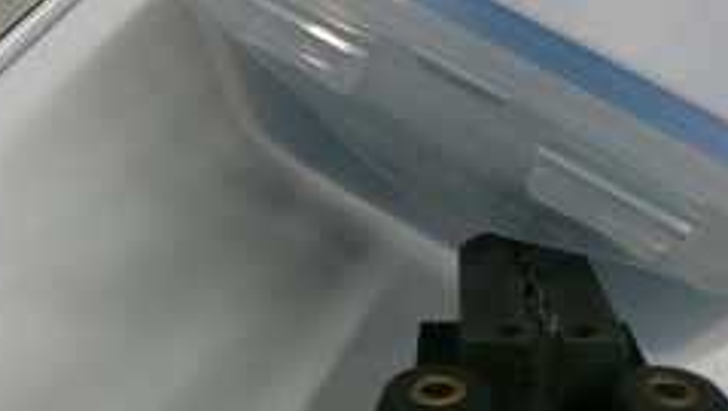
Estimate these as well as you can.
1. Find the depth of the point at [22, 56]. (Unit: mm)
It's about 158 mm away.
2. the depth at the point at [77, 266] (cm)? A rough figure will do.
It's roughly 13 cm from the lens.
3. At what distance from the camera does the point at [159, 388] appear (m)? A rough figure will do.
0.12 m, roughly.
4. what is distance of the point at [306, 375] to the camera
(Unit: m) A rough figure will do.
Around 0.12 m.
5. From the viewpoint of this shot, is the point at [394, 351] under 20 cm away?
yes
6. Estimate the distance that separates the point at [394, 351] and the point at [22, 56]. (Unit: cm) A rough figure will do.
That's roughly 10 cm.
